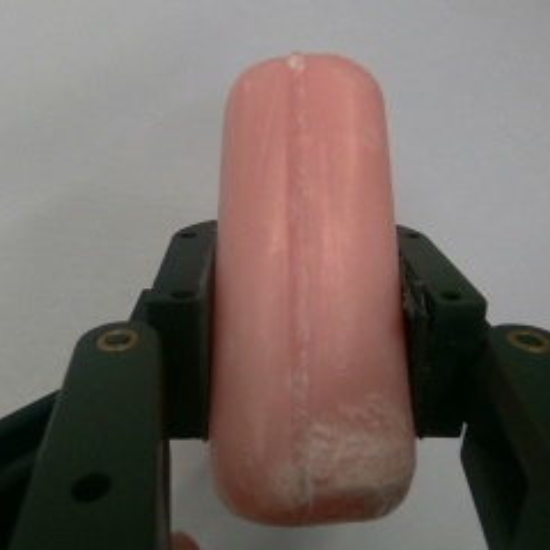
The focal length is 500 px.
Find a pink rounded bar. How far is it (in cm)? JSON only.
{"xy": [312, 434], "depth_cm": 7.4}
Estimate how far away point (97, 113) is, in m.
0.162
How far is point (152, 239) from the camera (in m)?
0.151
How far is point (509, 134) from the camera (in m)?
0.180
